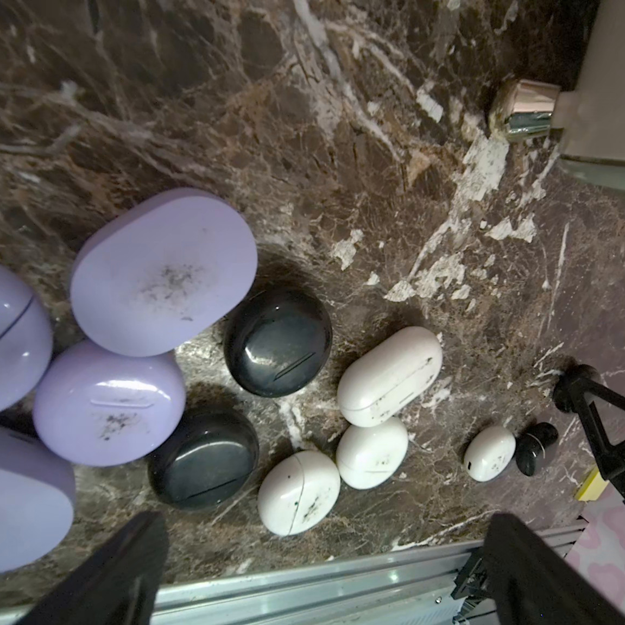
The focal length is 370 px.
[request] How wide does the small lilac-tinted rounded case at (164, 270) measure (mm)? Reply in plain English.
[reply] The small lilac-tinted rounded case at (164, 270) has a width of 57 mm.
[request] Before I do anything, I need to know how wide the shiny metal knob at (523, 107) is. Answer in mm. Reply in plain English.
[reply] For the shiny metal knob at (523, 107), the width is 26 mm.
